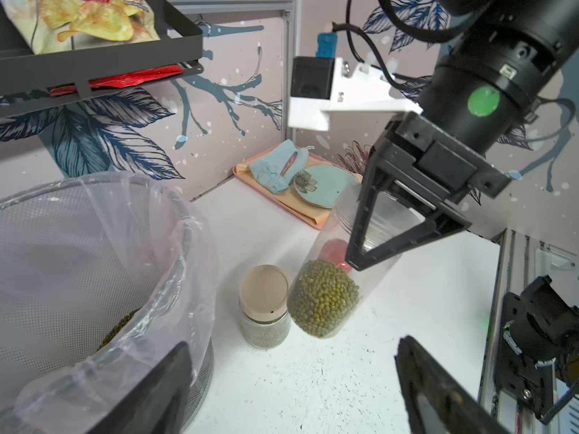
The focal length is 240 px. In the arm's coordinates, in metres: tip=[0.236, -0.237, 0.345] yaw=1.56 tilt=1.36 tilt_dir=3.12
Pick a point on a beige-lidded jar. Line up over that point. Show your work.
Beige-lidded jar: pixel (264, 300)
Going straight down, the gripper lands: below the picture
Offset right in the picture ≈ -0.032 m
Offset up in the picture ≈ 0.156 m
Picture right, in the arm's axes = (cos(yaw), sin(yaw)) = (cos(1.56), sin(1.56)) = (0.011, 1.000)
Picture up, in the arm's axes = (-sin(yaw), cos(yaw)) = (-1.000, 0.011)
Move = offset right × picture right + offset up × picture up = -0.032 × (0.011, 1.000) + 0.156 × (-1.000, 0.011) = (-0.156, -0.030) m
Goal = tip + move = (0.236, -0.237) + (-0.156, -0.030) = (0.080, -0.267) m
Distance to move = √((-0.156)² + (-0.030)²) = 0.159 m
Already lined up (within 0.02 m)? 0.159 ≥ 0.02, so no
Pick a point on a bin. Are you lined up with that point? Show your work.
Bin: pixel (57, 188)
Going straight down, the gripper lands: below the picture
Offset right in the picture ≈ -0.261 m
Offset up in the picture ≈ 0.187 m
Picture right, in the arm's axes = (cos(yaw), sin(yaw)) = (cos(1.56), sin(1.56)) = (0.011, 1.000)
Picture up, in the arm's axes = (-sin(yaw), cos(yaw)) = (-1.000, 0.011)
Move = offset right × picture right + offset up × picture up = -0.261 × (0.011, 1.000) + 0.187 × (-1.000, 0.011) = (-0.190, -0.259) m
Goal = tip + move = (0.236, -0.237) + (-0.190, -0.259) = (0.046, -0.496) m
Distance to move = √((-0.190)² + (-0.259)²) = 0.321 m
Lined up (within 0.02 m)? 0.321 ≥ 0.02, so no
